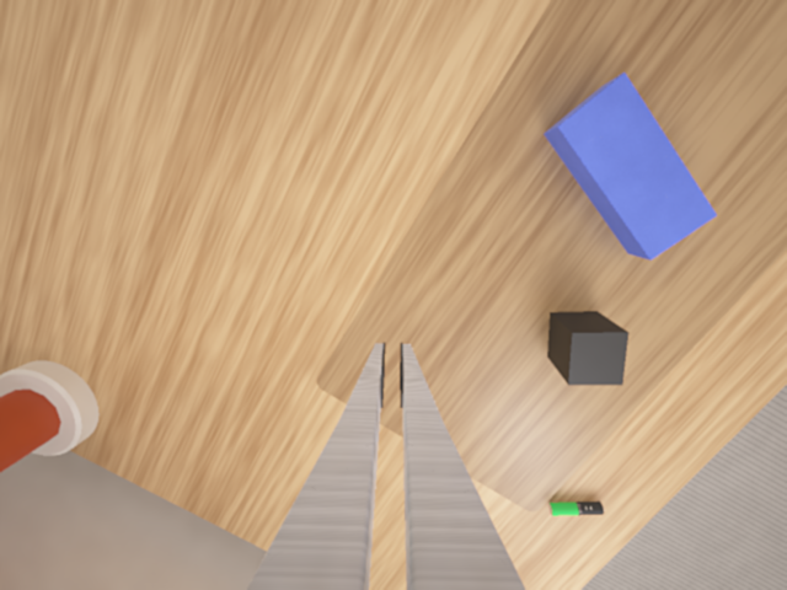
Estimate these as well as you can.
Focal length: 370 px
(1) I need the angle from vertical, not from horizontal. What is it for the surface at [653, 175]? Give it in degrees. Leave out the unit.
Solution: 90
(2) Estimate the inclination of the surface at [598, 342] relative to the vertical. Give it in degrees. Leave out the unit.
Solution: 90
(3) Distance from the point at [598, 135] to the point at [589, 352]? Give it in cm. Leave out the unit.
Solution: 13.9
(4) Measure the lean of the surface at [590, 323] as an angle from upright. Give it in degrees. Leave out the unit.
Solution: 0
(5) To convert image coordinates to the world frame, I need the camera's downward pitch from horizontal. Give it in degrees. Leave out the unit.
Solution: 74
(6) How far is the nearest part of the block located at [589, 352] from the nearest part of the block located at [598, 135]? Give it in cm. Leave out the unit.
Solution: 4.8
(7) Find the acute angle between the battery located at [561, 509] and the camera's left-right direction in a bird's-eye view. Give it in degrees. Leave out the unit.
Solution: 7
